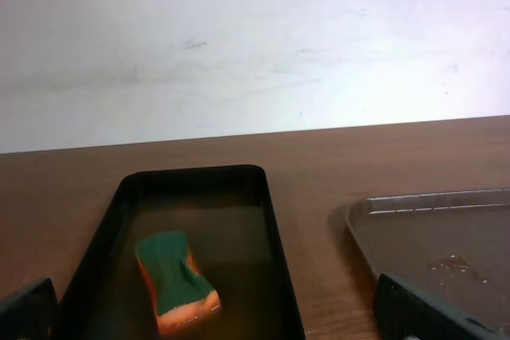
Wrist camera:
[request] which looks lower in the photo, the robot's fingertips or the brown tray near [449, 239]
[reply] The robot's fingertips are lower in the photo.
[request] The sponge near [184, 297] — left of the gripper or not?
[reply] Yes
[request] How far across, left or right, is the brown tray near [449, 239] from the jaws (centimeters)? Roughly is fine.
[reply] Something like 24 cm right.
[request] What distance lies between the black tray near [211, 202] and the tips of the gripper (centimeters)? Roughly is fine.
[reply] Something like 33 cm.
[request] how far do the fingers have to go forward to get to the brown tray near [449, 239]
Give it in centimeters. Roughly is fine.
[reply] Close to 20 cm.
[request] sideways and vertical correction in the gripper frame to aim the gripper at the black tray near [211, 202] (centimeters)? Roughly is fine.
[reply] Move the gripper 1 cm left and 14 cm down.
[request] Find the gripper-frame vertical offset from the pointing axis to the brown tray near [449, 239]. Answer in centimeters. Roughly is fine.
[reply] Move the gripper 13 cm down.
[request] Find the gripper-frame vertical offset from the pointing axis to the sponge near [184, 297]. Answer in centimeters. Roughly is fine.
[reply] For the arm to point straight at the sponge near [184, 297], its up/down shift in the gripper's own frame is 14 cm down.
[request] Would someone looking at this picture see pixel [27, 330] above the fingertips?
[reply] No.
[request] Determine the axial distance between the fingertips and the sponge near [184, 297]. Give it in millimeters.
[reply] Looks like 129 mm.
